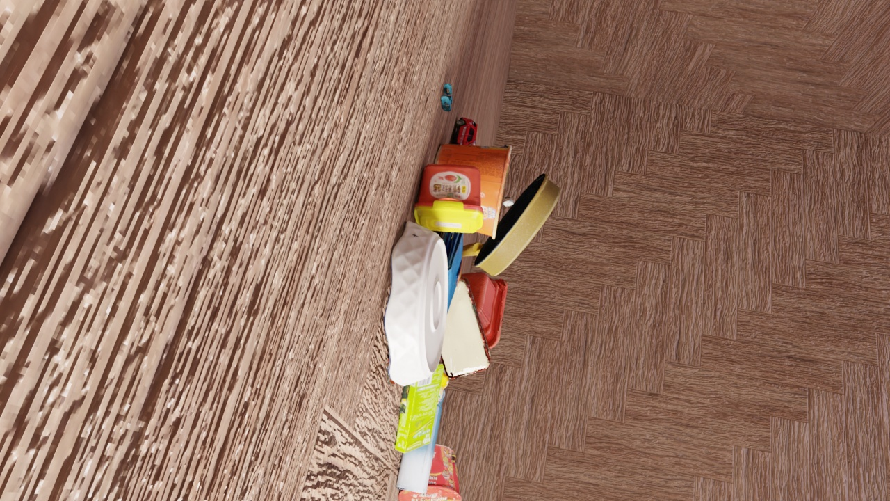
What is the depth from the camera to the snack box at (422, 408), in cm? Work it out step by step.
Edge pixels: (439, 363), (422, 445)
Real size across the view ≈ 15.2 cm
Size in pixels = √((439 - 422)² + (445 - 363)²) = 84 px
Focal length ≈ 640 px
Depth = focal length · real size / size in pixels = 640 · 15.2 / 84 = 115.8 cm
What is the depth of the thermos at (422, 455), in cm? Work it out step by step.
Edge pixels: (439, 390), (419, 493)
Real size across the view ≈ 21.5 cm
Size in pixels = √((439 - 419)² + (493 - 390)²) = 105 px
Depth = focal length · real size / size in pixels = 640 · 21.5 / 105 = 131.0 cm
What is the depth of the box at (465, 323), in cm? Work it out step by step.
Edge pixels: (460, 279), (479, 371)
Real size across the view ≈ 16.6 cm
Size in pixels = √((479 - 460)² + (371 - 279)²) = 94 px
Depth = focal length · real size / size in pixels = 640 · 16.6 / 94 = 113.0 cm
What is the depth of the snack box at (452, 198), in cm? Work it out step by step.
Edge pixels: (414, 209), (482, 209)
Real size across the view ≈ 9.3 cm
Size in pixels = 482 - 414 = 68 px
Depth = focal length · real size / size in pixels = 640 · 9.3 / 68 = 87.5 cm
